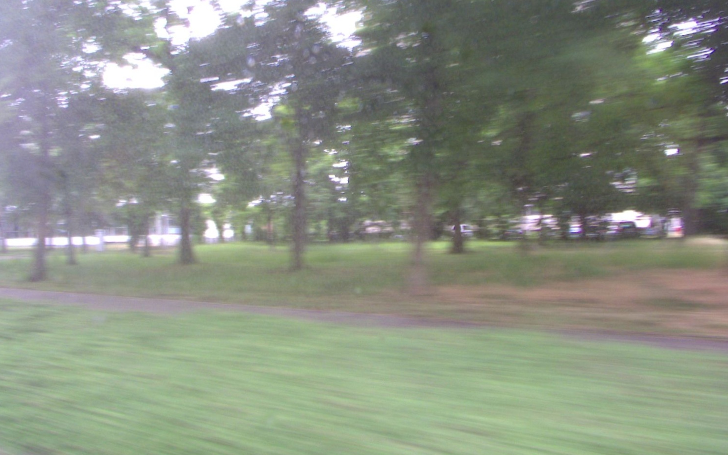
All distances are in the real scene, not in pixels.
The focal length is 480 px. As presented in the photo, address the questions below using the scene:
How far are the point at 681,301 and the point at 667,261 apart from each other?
5597 mm

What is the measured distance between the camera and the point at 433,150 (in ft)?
29.0

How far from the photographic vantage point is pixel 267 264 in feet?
56.9

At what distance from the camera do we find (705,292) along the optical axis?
27.5 ft

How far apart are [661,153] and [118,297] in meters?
27.2

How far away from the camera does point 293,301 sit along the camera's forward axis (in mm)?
9112

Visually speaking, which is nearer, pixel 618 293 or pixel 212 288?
pixel 618 293

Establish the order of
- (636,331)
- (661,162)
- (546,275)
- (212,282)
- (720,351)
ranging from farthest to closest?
(661,162) → (212,282) → (546,275) → (636,331) → (720,351)

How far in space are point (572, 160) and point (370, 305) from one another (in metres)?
8.31

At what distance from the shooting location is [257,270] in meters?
15.6

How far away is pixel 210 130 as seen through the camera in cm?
723

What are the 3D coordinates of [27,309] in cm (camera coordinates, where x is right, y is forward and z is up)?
(-434, 599, -102)

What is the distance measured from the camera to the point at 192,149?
7.41 m

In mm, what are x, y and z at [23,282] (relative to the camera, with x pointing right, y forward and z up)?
(-9865, 13497, -1529)

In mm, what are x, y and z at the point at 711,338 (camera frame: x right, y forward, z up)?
(4271, 6108, -1324)

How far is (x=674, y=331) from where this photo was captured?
251 inches

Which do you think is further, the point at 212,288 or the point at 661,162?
the point at 661,162

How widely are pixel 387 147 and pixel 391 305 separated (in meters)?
6.05

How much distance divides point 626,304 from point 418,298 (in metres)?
3.36

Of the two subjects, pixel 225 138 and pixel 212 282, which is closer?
pixel 225 138

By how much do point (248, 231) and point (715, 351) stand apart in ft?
152

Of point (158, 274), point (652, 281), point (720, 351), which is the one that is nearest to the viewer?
point (720, 351)

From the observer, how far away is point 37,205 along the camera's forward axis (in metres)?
17.8
